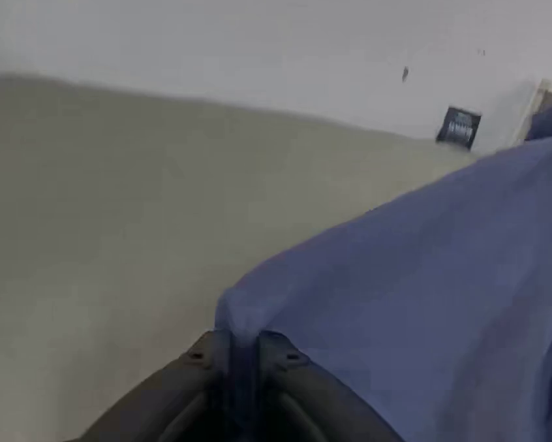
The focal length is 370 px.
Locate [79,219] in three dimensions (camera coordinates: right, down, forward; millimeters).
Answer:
(-276, 3, 475)

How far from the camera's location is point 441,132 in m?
1.216

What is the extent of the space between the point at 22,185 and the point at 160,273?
0.931ft

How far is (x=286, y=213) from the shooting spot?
623mm

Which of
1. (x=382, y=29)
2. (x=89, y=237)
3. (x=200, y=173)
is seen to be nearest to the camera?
(x=89, y=237)

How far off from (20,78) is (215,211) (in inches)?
29.08

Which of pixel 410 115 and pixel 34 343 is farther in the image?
pixel 410 115

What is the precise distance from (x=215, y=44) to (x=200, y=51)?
0.044 m

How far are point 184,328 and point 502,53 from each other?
131.6cm

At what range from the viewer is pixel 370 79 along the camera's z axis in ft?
3.441

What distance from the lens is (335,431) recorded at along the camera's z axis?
0.228 feet

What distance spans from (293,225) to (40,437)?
46.2 cm

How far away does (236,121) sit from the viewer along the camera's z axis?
2.929 feet

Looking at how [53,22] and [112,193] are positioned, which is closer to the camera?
[112,193]

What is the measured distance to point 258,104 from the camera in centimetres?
103.5

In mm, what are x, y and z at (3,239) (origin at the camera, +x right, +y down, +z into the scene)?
(-356, 34, 400)

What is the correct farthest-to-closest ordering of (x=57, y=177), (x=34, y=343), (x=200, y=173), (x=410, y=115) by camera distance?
(x=410, y=115) > (x=200, y=173) > (x=57, y=177) > (x=34, y=343)

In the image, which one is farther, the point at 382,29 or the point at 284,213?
the point at 382,29

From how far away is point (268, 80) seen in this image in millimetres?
995

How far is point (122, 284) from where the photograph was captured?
41.6cm

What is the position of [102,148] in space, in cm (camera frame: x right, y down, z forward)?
(-32.5, -13.2, 63.2)

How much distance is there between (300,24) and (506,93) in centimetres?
84.6

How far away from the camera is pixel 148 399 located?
3.01 inches
